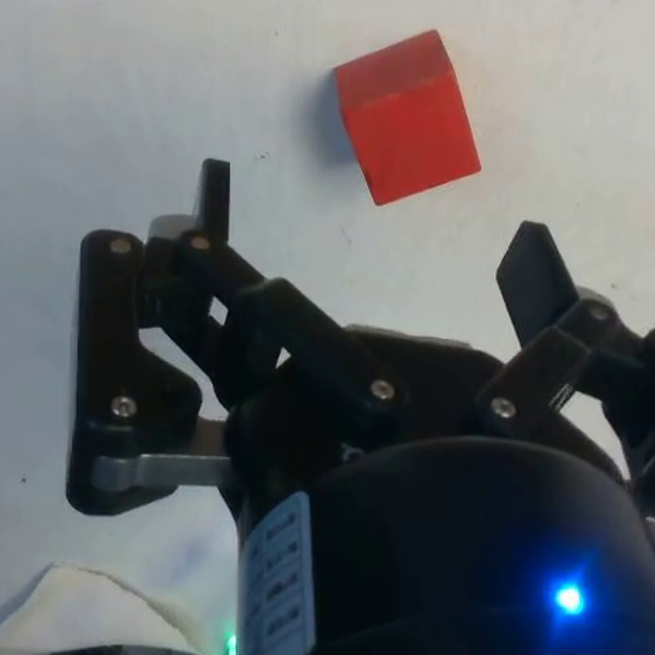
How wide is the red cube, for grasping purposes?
Somewhere near 4.8 cm.
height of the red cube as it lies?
It stands 5.1 cm high.
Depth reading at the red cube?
36.4 cm, roughly.
